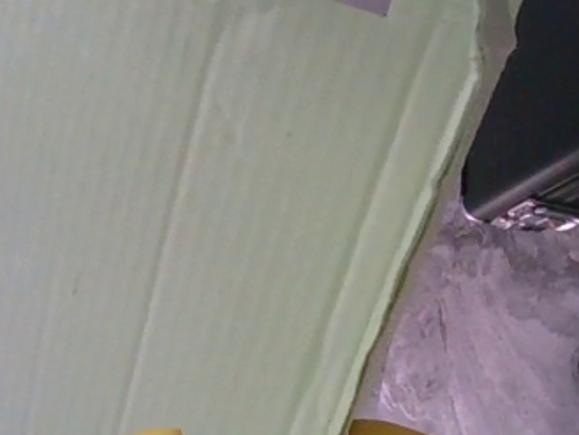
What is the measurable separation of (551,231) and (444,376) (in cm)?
17.5

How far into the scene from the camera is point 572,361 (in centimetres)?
42.5

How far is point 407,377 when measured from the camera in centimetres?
65.9

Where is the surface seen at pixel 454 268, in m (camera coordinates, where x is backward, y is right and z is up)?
(-0.604, 0.143, -0.044)

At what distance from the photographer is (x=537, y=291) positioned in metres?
0.48

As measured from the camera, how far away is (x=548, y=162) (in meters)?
0.38

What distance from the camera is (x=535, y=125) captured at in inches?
15.30

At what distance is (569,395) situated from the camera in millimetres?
423

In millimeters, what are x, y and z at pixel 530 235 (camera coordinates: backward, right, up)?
(-495, 170, -12)

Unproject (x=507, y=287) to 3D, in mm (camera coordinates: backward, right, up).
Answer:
(-511, 159, -51)

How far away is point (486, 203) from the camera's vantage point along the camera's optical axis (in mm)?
436

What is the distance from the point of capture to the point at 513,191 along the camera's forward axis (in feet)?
1.34

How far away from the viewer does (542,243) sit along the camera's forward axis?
1.569 ft
